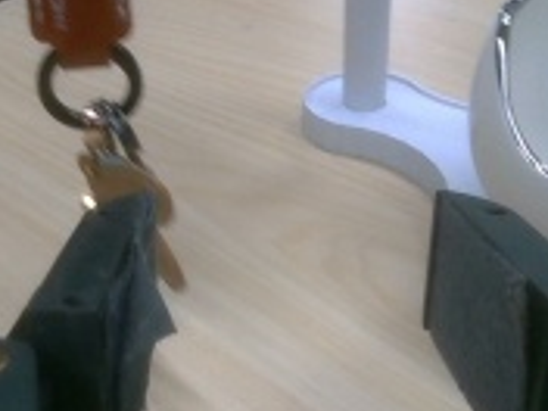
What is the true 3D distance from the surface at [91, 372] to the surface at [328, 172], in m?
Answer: Estimated: 0.236 m.
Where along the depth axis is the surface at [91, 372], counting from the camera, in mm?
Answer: Roughly 70 mm.
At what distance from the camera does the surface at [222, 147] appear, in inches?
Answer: Somewhere near 12.6 in.
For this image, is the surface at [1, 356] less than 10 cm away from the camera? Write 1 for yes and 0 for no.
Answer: 1
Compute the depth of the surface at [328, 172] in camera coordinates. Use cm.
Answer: Roughly 30.0 cm from the viewpoint.
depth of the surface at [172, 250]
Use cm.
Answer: The camera is 26.2 cm from the surface at [172, 250].
